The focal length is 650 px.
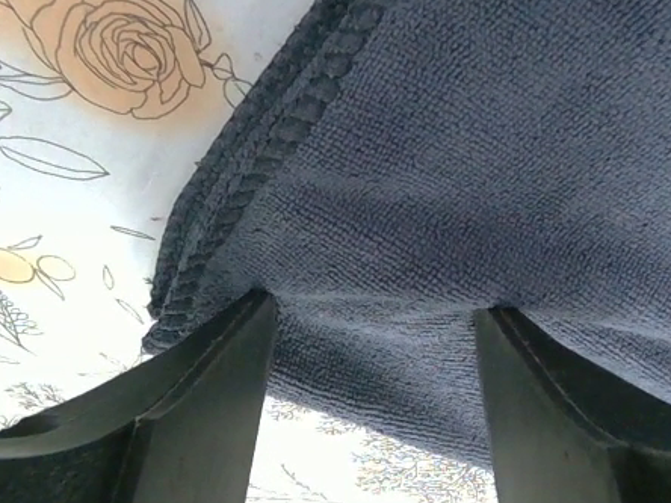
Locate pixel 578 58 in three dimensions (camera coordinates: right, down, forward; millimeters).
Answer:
(41, -32, 104)

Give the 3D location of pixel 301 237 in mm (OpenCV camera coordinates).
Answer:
(-7, -3, 134)

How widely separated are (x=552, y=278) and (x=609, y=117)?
1.58 inches

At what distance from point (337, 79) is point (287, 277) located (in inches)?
1.89

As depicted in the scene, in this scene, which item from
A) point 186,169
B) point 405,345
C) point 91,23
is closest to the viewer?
point 91,23

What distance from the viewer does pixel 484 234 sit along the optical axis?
0.437 feet

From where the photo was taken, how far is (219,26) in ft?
0.350

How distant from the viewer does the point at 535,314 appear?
0.146 meters

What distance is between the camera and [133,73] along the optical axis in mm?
114

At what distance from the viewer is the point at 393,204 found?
0.422ft

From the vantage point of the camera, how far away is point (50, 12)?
108 millimetres

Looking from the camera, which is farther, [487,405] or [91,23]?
[487,405]

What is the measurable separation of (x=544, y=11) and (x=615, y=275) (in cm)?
6.3

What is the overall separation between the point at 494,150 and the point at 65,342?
11.9cm

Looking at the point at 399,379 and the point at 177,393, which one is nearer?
the point at 177,393

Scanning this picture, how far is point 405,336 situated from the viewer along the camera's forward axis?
157 millimetres

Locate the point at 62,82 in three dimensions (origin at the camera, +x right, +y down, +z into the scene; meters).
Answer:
(-0.048, -0.030, 0.117)

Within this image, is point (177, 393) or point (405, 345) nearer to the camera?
point (177, 393)

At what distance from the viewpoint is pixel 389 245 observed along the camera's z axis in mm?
134

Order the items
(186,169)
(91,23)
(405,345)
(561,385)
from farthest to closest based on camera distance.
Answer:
(405,345) → (186,169) → (91,23) → (561,385)

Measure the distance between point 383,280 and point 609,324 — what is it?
2.15 inches

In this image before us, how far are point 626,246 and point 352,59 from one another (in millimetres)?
71

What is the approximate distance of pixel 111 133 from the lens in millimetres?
124
